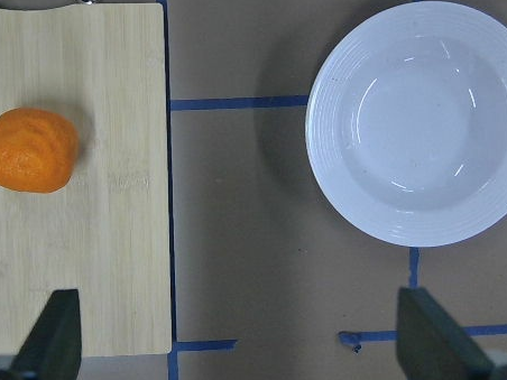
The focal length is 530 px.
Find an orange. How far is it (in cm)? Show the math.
Location: (31, 150)
Edges: (25, 192), (37, 109)
Size in pixels = √((37 − 25)² + (192 − 109)²) = 84 px
Actual size ≈ 7.0 cm
Distance from the camera = focal length × actual size ÷ size in pixels = 530 × 7.0 ÷ 84 = 44.2 cm
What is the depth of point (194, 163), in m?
0.506
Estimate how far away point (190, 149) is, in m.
0.505
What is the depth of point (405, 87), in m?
0.496
